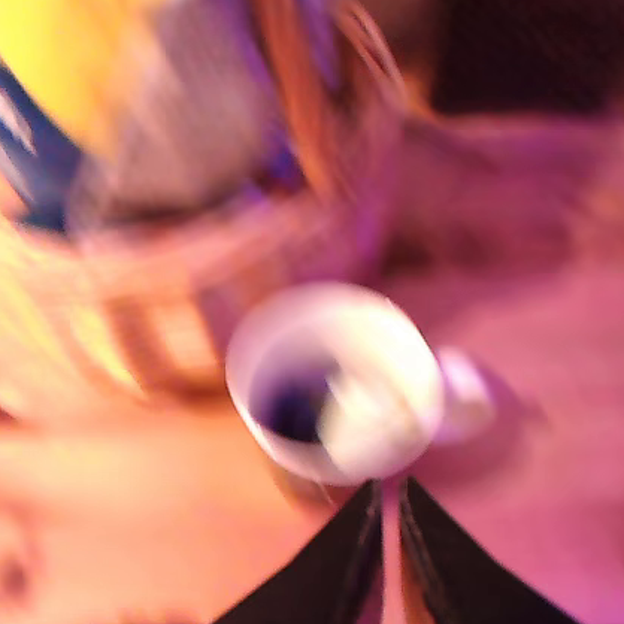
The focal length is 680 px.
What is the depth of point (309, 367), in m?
0.33
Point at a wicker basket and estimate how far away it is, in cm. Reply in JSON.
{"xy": [139, 318], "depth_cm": 27.2}
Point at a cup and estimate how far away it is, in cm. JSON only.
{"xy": [435, 400], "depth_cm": 27.6}
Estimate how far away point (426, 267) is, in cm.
41.2
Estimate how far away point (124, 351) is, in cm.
28.7
